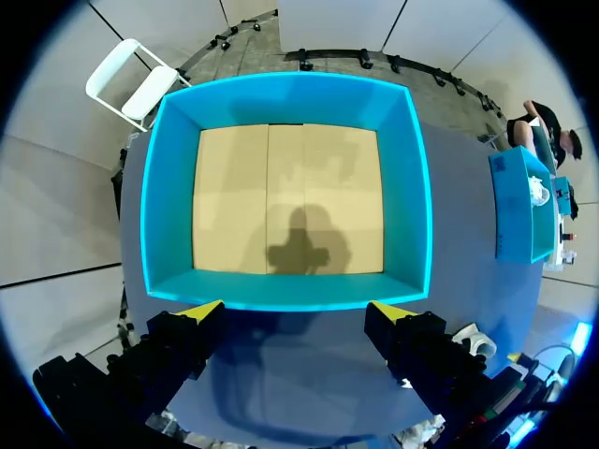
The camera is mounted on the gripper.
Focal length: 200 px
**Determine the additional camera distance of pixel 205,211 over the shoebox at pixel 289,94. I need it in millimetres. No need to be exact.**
~92 mm

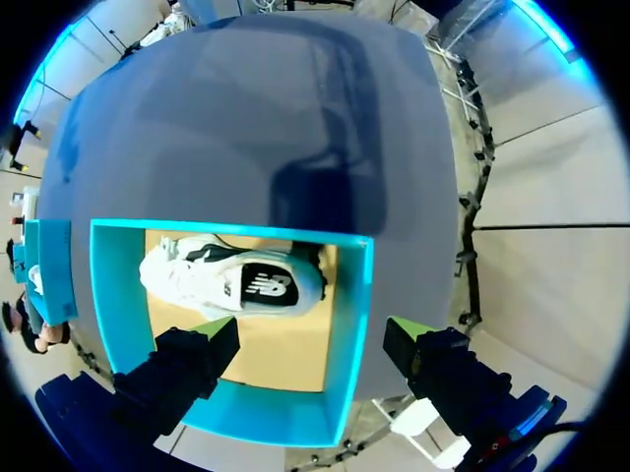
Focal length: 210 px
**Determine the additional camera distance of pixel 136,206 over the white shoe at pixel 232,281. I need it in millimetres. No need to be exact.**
~90 mm

